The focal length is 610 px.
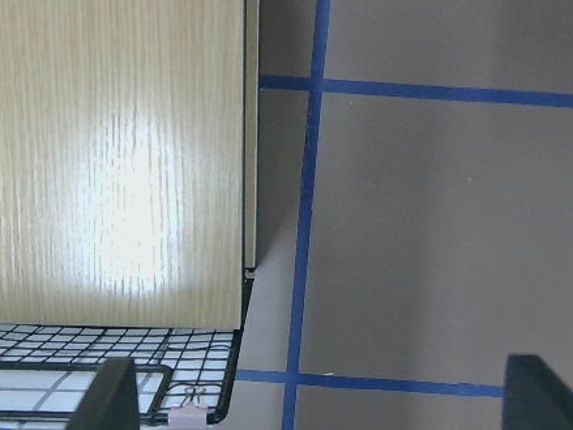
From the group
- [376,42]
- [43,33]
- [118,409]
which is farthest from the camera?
[376,42]

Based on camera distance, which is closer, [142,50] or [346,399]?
[142,50]

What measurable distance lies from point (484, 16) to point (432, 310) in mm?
229

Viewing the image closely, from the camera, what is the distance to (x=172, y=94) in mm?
416

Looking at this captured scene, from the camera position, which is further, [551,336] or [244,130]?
[551,336]

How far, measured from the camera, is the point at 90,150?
0.410 m

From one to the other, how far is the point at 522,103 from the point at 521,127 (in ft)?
0.058

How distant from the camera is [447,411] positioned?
1.618 ft

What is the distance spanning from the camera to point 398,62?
46.7cm

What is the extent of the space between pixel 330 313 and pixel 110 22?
0.882ft

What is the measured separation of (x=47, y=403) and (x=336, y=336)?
227 mm

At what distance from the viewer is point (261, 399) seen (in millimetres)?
488

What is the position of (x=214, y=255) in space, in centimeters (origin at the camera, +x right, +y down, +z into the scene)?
(-5.2, 3.0, 43.9)

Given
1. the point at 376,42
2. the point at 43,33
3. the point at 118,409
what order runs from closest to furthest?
the point at 118,409 → the point at 43,33 → the point at 376,42

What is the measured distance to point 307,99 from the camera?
467 millimetres

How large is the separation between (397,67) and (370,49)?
0.025m

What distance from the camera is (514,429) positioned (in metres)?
0.136

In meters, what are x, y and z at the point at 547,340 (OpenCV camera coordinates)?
(0.209, 0.100, 0.489)

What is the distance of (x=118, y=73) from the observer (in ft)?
1.330

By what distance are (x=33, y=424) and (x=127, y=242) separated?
0.137 metres

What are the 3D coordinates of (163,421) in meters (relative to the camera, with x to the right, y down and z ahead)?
(-0.068, 0.114, 0.330)

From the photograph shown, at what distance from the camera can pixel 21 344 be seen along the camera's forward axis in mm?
419

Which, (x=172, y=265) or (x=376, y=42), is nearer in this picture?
(x=172, y=265)
